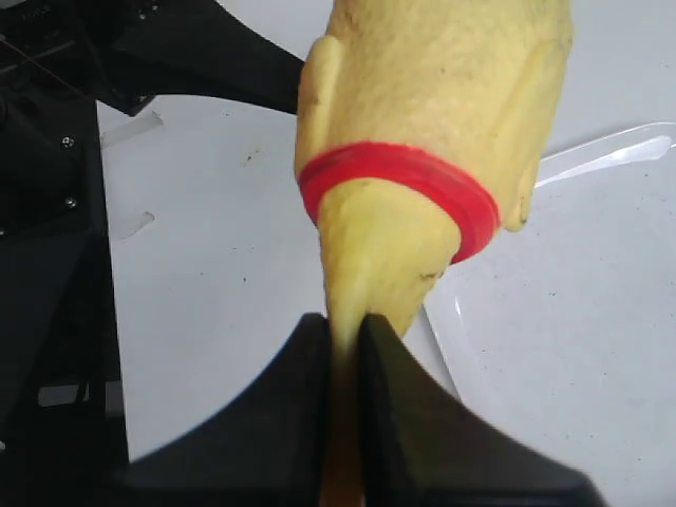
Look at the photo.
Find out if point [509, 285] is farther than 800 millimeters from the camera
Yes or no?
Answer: no
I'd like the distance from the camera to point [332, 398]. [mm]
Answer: 78 millimeters
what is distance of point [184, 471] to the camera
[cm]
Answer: 5.5 centimeters
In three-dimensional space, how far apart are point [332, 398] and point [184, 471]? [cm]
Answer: 2.8 centimeters
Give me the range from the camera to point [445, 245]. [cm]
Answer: 13.1 centimeters
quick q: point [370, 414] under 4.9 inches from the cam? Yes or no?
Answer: yes
